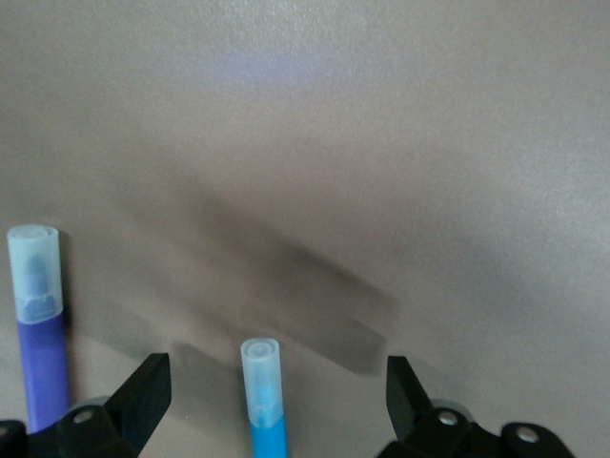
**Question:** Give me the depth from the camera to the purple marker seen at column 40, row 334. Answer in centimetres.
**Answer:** 14.5 centimetres.

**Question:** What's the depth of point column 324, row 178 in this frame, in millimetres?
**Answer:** 130 millimetres.

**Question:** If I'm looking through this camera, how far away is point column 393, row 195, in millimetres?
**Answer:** 131 millimetres.

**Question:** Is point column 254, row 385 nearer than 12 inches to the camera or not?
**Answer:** Yes.

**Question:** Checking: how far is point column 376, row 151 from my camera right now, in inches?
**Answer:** 5.0 inches.

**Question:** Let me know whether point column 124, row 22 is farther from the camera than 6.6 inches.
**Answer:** No.

